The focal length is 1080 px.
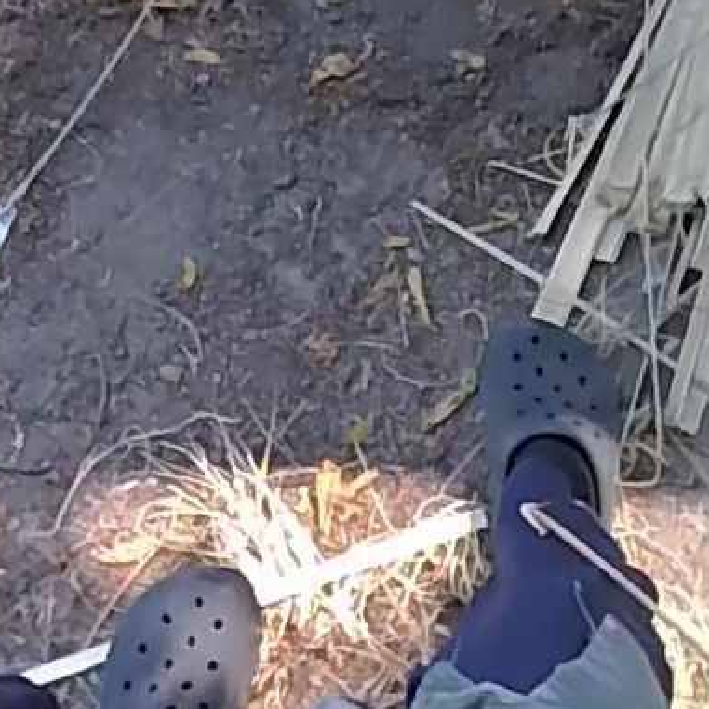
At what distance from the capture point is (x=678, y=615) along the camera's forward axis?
2.898 feet

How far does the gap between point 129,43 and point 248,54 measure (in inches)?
5.60

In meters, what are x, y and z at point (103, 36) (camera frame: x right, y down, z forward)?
(-0.298, -0.378, 1.287)

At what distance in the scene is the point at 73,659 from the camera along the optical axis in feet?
2.997

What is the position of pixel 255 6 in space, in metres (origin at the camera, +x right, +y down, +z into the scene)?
(-0.119, -0.421, 1.305)

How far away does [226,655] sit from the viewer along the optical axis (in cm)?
85.2

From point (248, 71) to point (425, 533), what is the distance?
0.627m

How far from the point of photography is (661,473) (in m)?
0.974

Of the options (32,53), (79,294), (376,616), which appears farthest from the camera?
(32,53)

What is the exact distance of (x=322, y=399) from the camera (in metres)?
1.037

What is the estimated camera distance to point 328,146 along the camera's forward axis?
1203 mm

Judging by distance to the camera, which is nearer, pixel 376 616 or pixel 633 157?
pixel 376 616

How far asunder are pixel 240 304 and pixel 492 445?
0.306m

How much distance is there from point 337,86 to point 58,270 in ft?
1.237

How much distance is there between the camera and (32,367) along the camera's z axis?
3.556 feet

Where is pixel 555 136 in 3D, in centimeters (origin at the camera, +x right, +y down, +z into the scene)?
(22.0, -23.8, 117.5)

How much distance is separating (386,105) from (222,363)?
1.220 feet

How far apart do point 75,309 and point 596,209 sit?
0.543 m

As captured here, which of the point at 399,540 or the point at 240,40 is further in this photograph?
the point at 240,40

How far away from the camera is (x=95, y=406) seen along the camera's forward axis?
3.456ft

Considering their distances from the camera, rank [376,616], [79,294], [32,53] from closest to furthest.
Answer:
[376,616]
[79,294]
[32,53]

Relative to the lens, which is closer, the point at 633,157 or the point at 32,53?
the point at 633,157

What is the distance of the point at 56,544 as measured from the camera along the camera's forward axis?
0.982m
